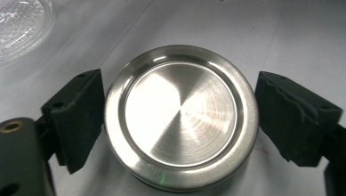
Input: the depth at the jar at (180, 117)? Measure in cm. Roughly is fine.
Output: 8 centimetres
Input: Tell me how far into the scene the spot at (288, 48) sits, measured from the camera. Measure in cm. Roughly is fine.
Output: 13 centimetres
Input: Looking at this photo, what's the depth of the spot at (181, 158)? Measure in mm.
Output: 79 millimetres
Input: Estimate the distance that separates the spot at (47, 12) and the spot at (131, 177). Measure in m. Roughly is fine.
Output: 0.13 metres
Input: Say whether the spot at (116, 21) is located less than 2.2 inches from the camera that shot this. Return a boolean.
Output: False
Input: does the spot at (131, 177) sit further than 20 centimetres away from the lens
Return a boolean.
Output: False
